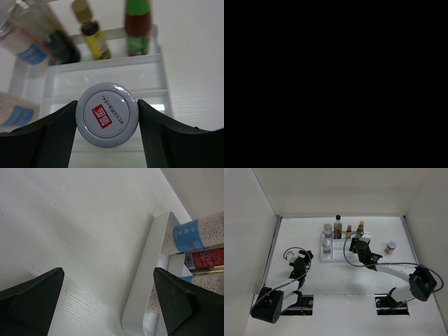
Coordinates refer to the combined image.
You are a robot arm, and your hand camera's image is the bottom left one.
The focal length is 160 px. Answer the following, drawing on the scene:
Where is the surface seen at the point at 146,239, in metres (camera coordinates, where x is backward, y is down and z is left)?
(-0.329, -0.027, -0.073)

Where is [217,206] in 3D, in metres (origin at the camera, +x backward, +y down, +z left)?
(-0.519, -0.154, -0.357)

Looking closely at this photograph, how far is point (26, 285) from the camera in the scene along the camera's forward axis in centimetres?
9.8

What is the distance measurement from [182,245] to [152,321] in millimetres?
161

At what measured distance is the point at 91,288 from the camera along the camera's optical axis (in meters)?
0.214

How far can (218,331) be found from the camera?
0.196 ft

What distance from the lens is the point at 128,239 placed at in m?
0.291

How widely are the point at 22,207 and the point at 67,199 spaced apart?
0.063 metres

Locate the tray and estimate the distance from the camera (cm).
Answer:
(147, 267), 26.8 cm

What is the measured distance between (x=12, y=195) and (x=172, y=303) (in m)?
0.194

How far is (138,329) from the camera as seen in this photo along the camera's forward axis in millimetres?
208

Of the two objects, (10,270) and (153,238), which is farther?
(153,238)

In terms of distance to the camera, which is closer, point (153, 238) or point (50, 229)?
point (50, 229)

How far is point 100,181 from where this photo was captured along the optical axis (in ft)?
0.897

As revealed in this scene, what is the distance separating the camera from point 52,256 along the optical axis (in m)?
0.186

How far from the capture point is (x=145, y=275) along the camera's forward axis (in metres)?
0.257

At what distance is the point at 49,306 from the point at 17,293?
0.134 ft

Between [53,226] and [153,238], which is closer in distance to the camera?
[53,226]
